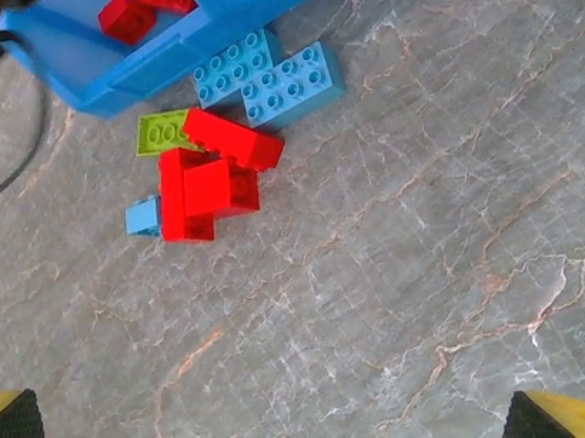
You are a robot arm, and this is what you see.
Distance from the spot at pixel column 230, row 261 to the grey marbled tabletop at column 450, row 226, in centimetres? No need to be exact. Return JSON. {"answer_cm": 15}
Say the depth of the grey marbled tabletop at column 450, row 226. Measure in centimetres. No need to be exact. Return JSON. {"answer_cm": 31}
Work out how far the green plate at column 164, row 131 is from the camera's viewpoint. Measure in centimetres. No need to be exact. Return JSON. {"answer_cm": 42}
